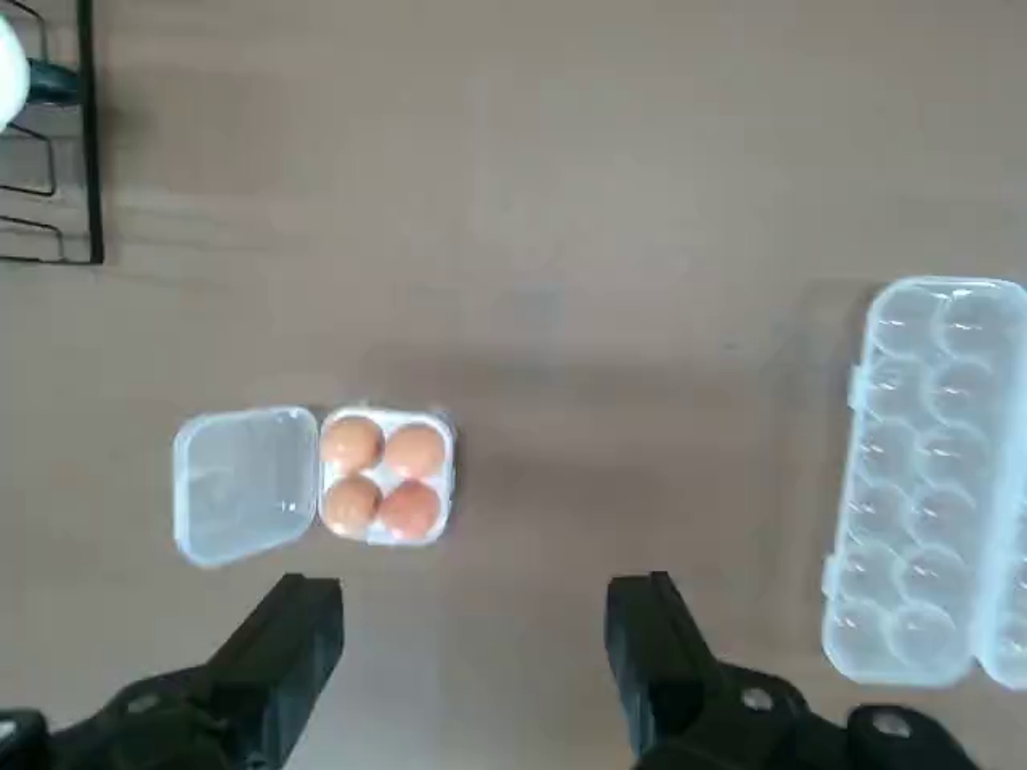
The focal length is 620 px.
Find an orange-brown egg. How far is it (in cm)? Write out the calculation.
Location: (408, 512)
Edge pixels: (391, 530), (432, 490)
Span in pixels = √((432 - 391)² + (530 - 490)²) = 57 px
Actual span ≈ 4.2 cm
Depth = focal length × actual span / span in pixels = 620 × 4.2 / 57 = 45.7 cm
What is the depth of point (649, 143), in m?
0.45
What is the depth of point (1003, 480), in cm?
44.8
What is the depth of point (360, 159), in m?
0.47
